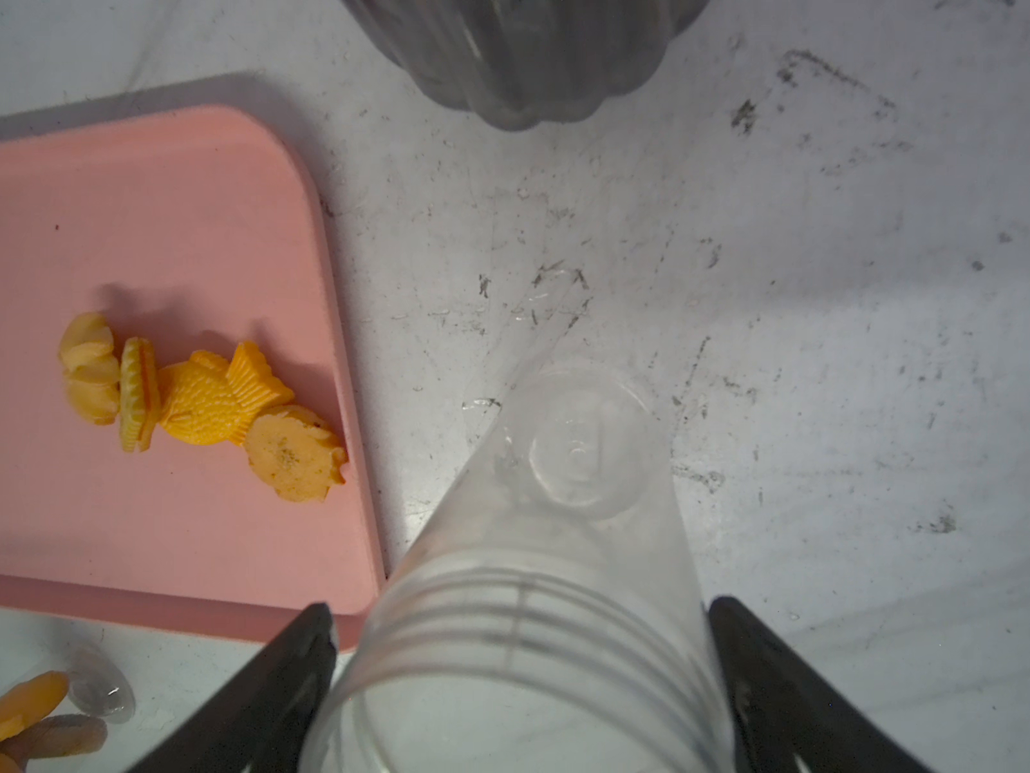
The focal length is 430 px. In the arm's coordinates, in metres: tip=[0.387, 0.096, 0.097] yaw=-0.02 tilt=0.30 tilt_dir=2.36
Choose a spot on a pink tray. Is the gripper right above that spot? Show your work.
Pink tray: at (6, 201)
Where the gripper would land: (564, 460)
Gap right in the image ≈ -0.247 m
Gap up in the image ≈ 0.094 m
Image right, in the arm's axes = (cos(yaw), sin(yaw)) = (cos(-0.02), sin(-0.02)) = (1.000, -0.020)
Image up, in the arm's axes = (-sin(yaw), cos(yaw)) = (0.020, 1.000)
Move = gap right × image right + gap up × image up = -0.247 × (1.000, -0.020) + 0.094 × (0.020, 1.000) = (-0.245, 0.099) m
Goal = tip + move = (0.387, 0.096) + (-0.245, 0.099) = (0.142, 0.195) m
Distance to move = √((-0.245)² + 0.099²) = 0.264 m
Lined up (within 0.02 m)? 0.264 ≥ 0.02, so no
